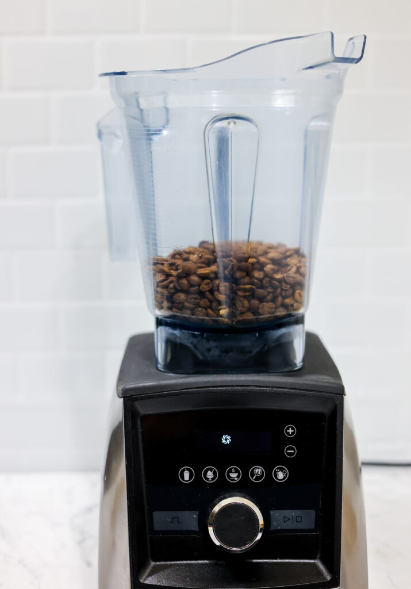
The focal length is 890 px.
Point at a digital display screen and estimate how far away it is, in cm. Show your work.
Location: (233, 441)
Endpoints: (195, 440), (271, 442)
Size in pixels = √((271 − 195)² + (442 − 440)²) = 76 px
True size ≈ 5.6 cm
Depth = focal length × true size ÷ size in pixels = 890 × 5.6 ÷ 76 = 65.6 cm
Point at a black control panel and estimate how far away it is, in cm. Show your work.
Location: (231, 469)
Endpoints: (145, 472), (321, 469)
Size in pixels = √((321 − 145)² + (472 − 469)²) = 176 px
True size ≈ 13.0 cm
Depth = focal length × true size ÷ size in pixels = 890 × 13.0 ÷ 176 = 65.7 cm
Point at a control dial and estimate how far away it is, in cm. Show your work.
Location: (235, 523)
Endpoints: (231, 494), (240, 552)
Size in pixels = √((240 − 231)² + (552 − 494)²) = 59 px
True size ≈ 4.2 cm
Depth = focal length × true size ÷ size in pixels = 890 × 4.2 ÷ 59 = 63.4 cm
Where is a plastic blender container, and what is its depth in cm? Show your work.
Location: (225, 197)
Endpoints: (204, 371), (242, 51)
Size in pixels = √((242 − 204)² + (371 − 51)²) = 322 px
True size ≈ 24.3 cm
Depth = focal length × true size ÷ size in pixels = 890 × 24.3 ÷ 322 = 67.2 cm
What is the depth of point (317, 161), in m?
0.685
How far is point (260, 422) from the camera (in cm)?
65.2
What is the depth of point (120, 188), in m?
0.753
